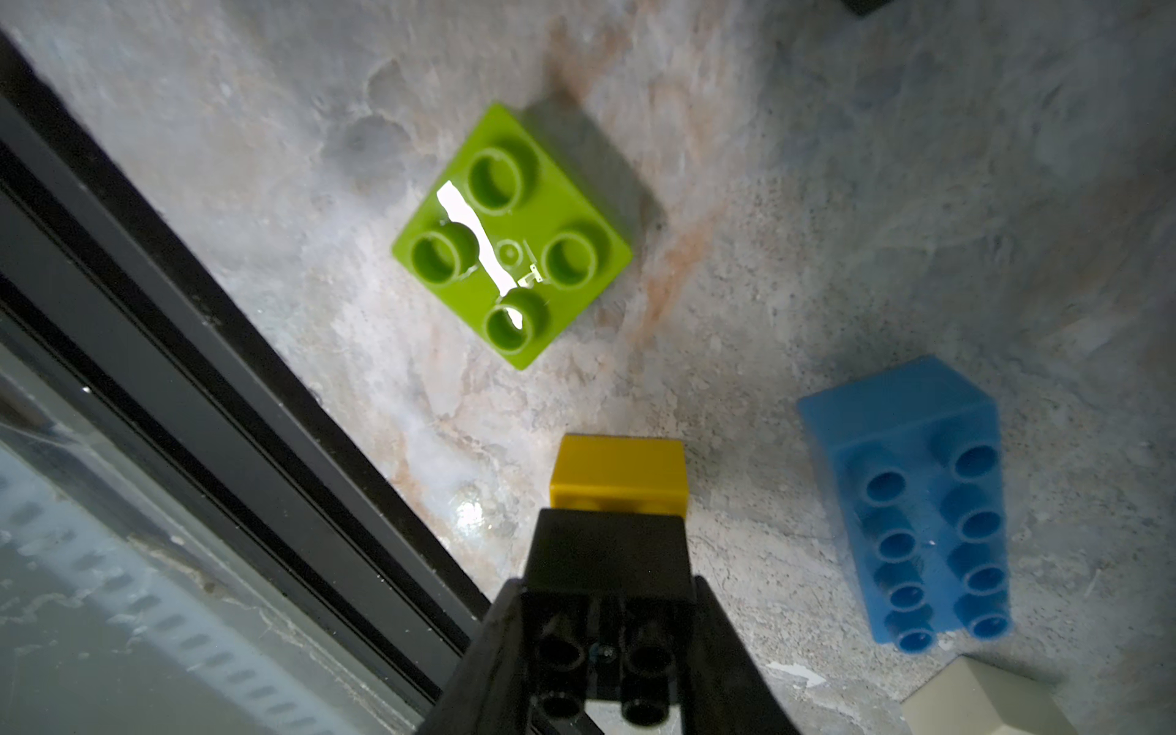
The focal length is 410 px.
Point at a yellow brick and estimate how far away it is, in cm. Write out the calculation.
Location: (614, 473)
Edge pixels: (554, 469), (686, 479)
Span in pixels = sqrt((686 - 554)^2 + (479 - 469)^2) = 132 px
Real span ≈ 3.2 cm
Depth = focal length * real span / span in pixels = 410 * 3.2 / 132 = 9.9 cm
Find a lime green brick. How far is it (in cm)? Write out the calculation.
Location: (508, 243)
Edge pixels: (446, 304), (568, 176)
Span in pixels = sqrt((568 - 446)^2 + (304 - 176)^2) = 177 px
Real span ≈ 3.0 cm
Depth = focal length * real span / span in pixels = 410 * 3.0 / 177 = 6.9 cm
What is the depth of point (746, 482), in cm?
11.3
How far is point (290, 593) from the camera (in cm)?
14.2
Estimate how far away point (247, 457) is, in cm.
11.8
